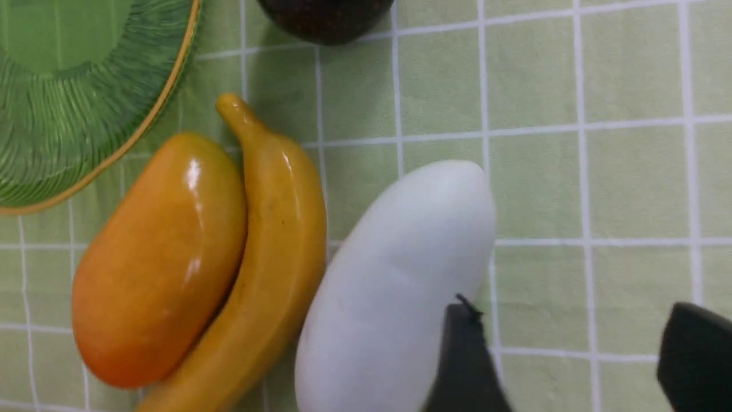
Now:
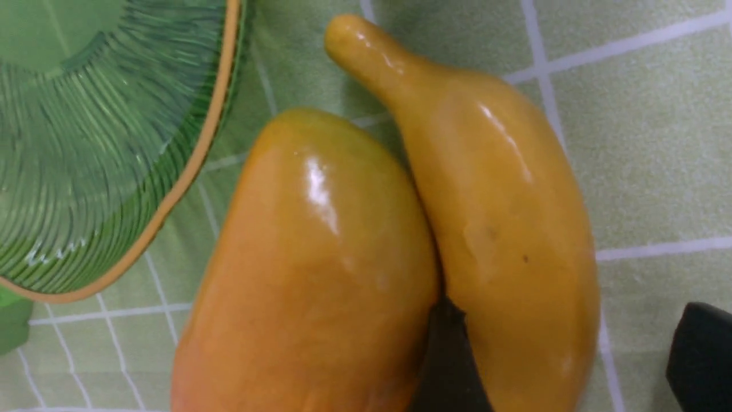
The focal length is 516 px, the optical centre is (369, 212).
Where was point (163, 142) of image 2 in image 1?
[107, 134]
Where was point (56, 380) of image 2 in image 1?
out of view
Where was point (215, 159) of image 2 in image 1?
[136, 152]
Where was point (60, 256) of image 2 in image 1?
[13, 191]
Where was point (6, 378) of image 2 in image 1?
out of view
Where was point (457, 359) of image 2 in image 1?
on the gripper
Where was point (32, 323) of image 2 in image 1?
out of view
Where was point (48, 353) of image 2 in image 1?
out of view
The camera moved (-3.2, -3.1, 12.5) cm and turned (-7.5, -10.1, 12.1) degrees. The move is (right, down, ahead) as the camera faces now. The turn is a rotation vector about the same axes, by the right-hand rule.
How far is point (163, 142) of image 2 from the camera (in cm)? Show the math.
Match in image 1: (107, 134)
Lens distortion: small
Corrected for the turn = (107, 134) rotated by (7.5, 10.1, -12.1) degrees = (192, 117)
Parallax in x = 192 - 163 = 29 px
Pixels from centre = 192 - 369 = -177 px
Depth = (focal length * move right - pixels from centre * move ahead) / parallax = (516 * (-3.2) - (-177) * 12.5) / 29 = (-1651.2 - (-2212.5)) / 29 = 561.3 / 29 = 19.4 cm
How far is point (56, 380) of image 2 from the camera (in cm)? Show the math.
Match in image 1: out of view, so can't triangulate
Depth ≈ 27.7 cm
